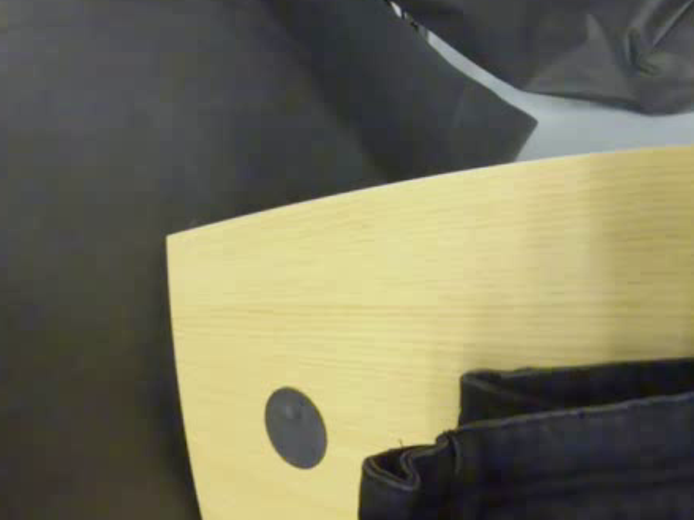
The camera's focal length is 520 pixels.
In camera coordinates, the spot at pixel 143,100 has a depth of 39.3 centimetres.
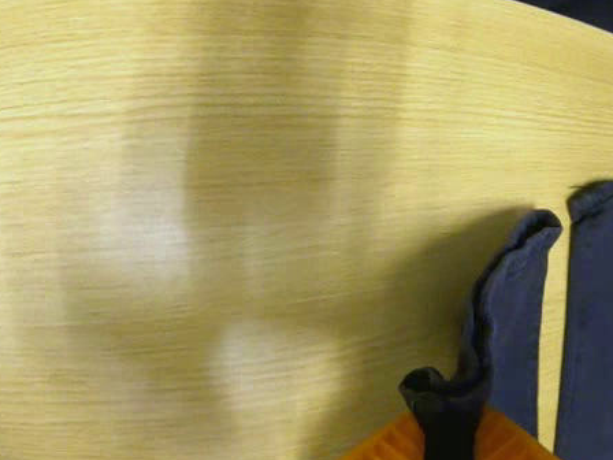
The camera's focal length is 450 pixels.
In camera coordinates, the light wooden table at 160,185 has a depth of 18.7 centimetres.
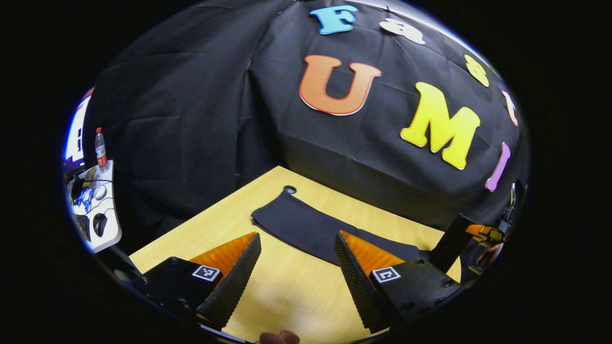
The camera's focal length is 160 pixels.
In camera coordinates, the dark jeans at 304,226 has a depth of 43.7 centimetres.
